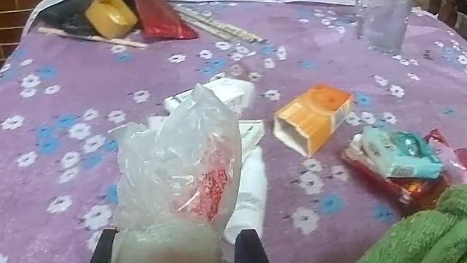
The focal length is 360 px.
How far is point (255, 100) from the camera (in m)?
0.416
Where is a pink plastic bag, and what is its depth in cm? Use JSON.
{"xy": [181, 170], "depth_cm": 11.8}
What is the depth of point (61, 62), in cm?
47.8
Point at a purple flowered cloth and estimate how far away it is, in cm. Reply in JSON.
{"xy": [21, 200], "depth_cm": 29.8}
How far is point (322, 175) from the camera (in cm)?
32.8
